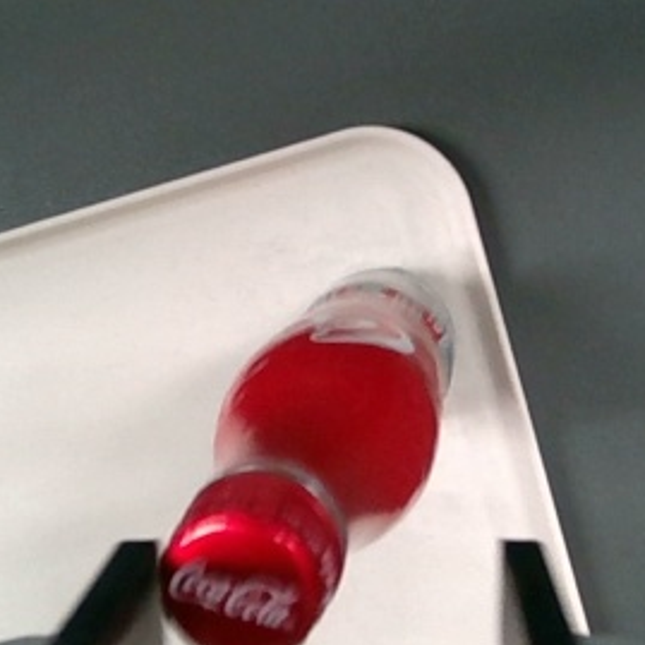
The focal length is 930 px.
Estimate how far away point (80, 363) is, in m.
0.33
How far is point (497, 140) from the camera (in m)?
0.31
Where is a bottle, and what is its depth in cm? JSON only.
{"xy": [329, 416], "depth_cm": 18.9}
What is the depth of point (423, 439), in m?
0.21
